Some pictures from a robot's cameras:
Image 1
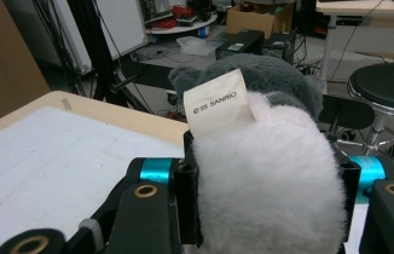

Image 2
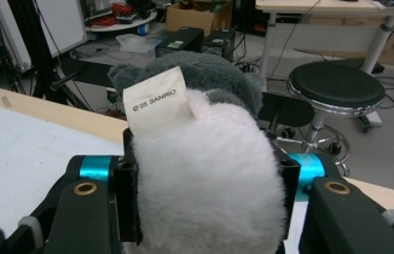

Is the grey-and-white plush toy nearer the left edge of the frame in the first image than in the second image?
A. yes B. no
B
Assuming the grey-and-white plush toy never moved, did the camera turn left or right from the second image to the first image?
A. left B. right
A
